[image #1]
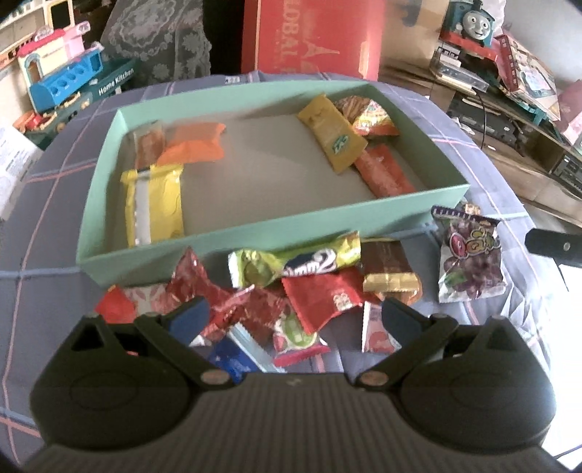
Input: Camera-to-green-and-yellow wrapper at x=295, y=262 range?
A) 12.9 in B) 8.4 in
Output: B
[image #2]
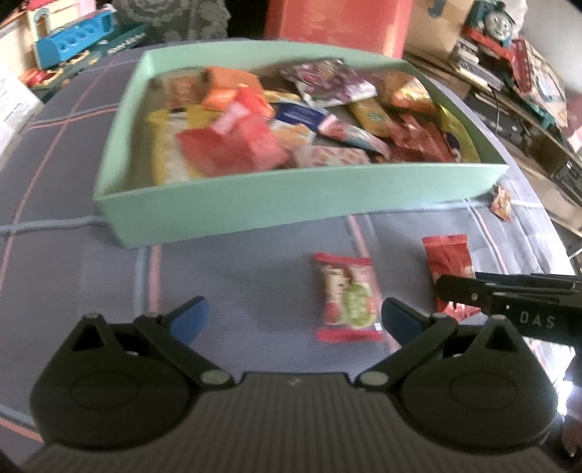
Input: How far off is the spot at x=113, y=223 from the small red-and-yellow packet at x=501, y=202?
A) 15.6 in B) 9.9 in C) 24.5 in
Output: A
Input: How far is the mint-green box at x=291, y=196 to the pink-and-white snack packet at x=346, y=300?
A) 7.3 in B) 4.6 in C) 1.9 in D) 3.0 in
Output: D
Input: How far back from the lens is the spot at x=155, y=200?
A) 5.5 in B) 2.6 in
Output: A
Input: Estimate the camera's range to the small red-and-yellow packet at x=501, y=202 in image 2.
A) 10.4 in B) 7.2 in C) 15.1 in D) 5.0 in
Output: A
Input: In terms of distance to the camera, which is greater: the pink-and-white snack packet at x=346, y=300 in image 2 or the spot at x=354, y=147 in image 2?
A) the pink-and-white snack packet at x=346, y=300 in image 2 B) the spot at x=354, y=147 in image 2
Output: B
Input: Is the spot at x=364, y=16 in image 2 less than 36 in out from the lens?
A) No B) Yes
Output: B
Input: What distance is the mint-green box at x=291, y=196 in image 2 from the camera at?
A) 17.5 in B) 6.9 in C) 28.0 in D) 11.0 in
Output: B
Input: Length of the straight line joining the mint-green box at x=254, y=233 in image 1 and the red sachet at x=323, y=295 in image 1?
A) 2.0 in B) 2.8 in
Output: B
